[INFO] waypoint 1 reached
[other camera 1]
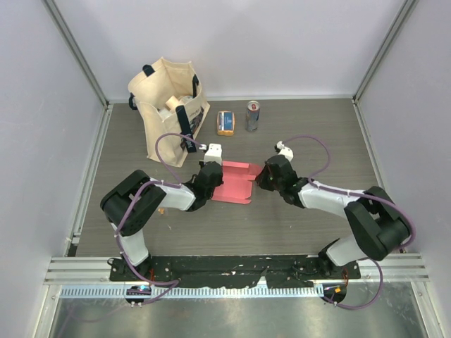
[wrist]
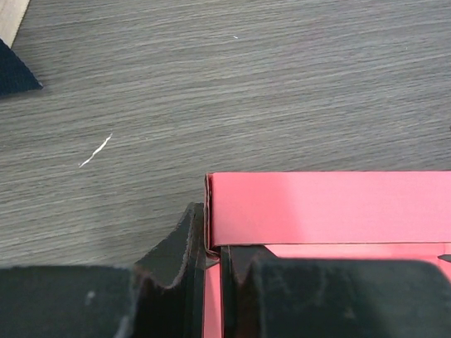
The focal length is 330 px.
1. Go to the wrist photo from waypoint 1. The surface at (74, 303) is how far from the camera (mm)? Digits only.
31
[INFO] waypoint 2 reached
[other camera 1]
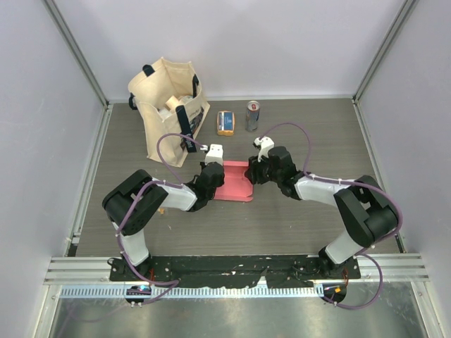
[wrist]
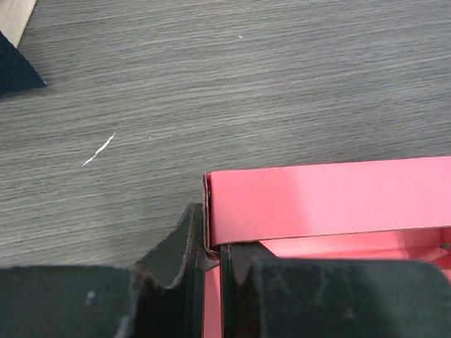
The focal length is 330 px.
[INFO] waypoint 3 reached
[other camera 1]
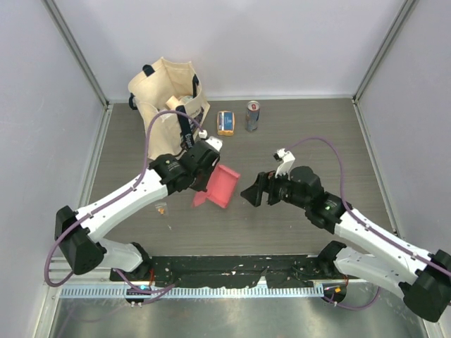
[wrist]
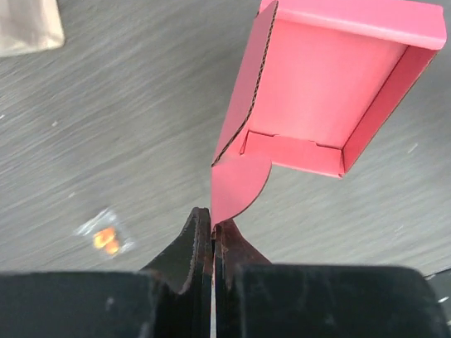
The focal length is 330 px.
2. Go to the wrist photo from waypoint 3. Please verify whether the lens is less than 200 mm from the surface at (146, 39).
No.
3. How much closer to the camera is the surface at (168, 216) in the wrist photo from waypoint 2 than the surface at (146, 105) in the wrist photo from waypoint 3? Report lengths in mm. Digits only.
126
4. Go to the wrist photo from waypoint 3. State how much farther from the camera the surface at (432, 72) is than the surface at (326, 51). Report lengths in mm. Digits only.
92
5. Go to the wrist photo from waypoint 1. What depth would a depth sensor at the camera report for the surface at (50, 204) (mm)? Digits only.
175
